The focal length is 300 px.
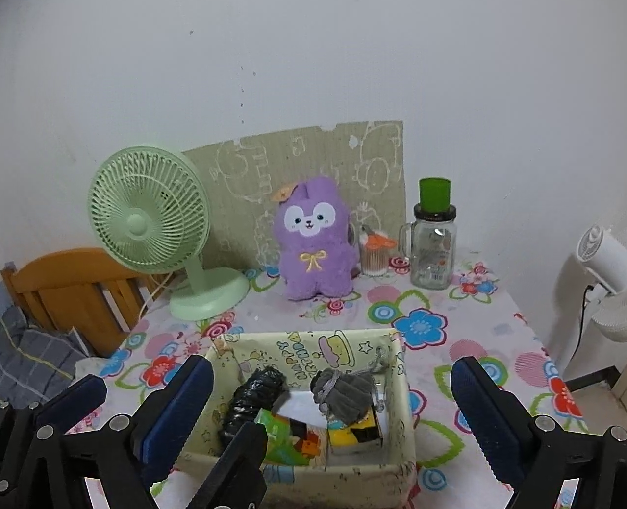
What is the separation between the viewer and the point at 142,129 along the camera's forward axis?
0.549 meters

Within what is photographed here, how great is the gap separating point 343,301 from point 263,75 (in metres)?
0.444

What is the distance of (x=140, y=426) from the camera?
0.065 meters

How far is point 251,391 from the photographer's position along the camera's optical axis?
0.287 metres

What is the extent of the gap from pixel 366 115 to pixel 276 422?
1.674 ft

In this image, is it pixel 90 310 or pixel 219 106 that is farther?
pixel 90 310

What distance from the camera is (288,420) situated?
0.259 meters

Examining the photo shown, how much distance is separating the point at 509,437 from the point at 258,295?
53.3cm

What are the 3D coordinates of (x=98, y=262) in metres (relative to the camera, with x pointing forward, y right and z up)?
(0.672, -0.589, -0.012)

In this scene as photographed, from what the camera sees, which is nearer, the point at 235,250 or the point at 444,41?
the point at 444,41

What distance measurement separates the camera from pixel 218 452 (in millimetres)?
243

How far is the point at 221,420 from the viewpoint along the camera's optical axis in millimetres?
267

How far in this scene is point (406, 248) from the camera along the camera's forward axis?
56.5 cm

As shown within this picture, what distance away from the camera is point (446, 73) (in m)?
0.457

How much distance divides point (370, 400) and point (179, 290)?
1.558 ft

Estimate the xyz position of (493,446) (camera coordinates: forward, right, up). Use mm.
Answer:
(65, 54, -57)

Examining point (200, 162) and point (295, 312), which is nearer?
point (295, 312)

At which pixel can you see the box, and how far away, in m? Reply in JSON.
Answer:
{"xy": [400, 473], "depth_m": 0.153}
